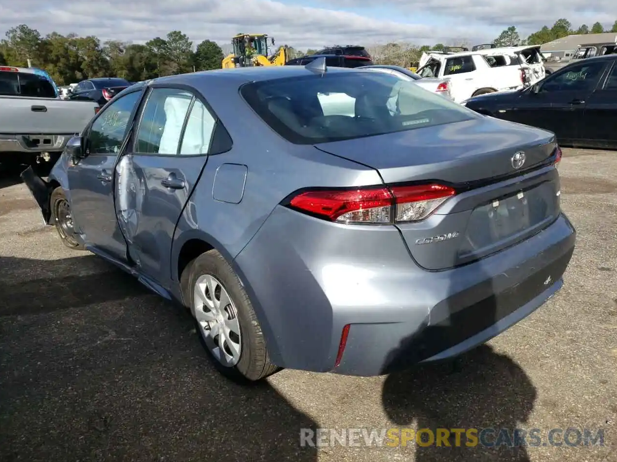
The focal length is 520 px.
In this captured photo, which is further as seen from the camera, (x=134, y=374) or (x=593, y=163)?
(x=593, y=163)

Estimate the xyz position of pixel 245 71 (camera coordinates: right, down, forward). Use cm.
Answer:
(-38, -97, 313)

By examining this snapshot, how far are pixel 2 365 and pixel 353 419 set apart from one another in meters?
2.09

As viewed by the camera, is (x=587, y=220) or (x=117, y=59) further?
(x=117, y=59)

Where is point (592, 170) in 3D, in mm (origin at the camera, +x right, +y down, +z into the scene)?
(4035, -857, 7364)

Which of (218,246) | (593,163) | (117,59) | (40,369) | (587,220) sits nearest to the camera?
(218,246)

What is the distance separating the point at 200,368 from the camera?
115 inches

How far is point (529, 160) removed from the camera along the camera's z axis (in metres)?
2.41

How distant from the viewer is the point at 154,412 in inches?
101

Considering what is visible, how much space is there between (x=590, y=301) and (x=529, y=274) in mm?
1363

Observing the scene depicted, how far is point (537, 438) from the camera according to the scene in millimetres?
2266

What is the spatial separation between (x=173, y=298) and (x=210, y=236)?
2.65 feet

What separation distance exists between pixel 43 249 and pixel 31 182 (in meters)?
0.70

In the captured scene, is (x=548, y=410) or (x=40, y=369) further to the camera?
(x=40, y=369)

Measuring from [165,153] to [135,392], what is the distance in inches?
53.3

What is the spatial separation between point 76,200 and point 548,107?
24.7 feet

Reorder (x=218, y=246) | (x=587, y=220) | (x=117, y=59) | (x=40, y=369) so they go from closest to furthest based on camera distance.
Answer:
(x=218, y=246) < (x=40, y=369) < (x=587, y=220) < (x=117, y=59)

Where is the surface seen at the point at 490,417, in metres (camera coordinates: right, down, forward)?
(0.85, 0.87, 2.41)

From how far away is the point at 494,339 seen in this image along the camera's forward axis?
119 inches

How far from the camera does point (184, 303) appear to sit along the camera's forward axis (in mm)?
3047

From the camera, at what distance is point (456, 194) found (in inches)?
83.2

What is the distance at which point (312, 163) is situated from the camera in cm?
217

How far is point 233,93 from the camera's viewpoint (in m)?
2.74
